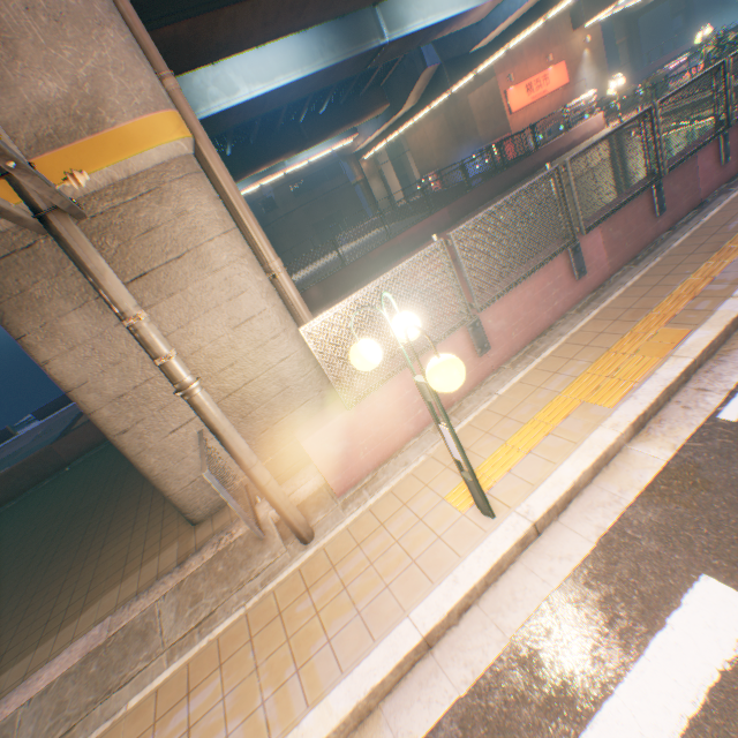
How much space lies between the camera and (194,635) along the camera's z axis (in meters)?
4.09

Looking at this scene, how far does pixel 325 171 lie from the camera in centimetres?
4697

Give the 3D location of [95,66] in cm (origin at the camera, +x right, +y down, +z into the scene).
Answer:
(-311, -344, 419)

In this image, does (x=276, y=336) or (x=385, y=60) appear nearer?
(x=276, y=336)

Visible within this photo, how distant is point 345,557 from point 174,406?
315cm

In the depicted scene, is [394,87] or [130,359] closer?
[130,359]

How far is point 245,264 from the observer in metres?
5.32

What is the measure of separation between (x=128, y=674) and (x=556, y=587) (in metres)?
4.51

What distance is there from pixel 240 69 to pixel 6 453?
25758mm

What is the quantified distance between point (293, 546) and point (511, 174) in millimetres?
20144

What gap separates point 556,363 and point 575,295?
5.83 feet

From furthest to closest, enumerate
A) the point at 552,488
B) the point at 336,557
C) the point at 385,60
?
1. the point at 385,60
2. the point at 336,557
3. the point at 552,488

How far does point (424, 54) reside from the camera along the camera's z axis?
2228cm

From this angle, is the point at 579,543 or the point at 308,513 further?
the point at 308,513

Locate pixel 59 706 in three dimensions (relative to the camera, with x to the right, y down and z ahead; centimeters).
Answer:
(-333, 363, 397)

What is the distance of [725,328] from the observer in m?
4.37

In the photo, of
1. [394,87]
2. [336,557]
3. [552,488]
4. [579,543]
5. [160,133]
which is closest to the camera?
[579,543]

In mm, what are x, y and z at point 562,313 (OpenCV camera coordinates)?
(3239, -938, 6188)

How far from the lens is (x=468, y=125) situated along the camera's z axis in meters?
30.3

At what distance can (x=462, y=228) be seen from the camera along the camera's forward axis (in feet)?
15.8

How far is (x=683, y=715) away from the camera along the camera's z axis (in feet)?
7.18

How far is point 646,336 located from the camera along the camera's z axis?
15.9 ft

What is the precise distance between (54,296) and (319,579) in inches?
178
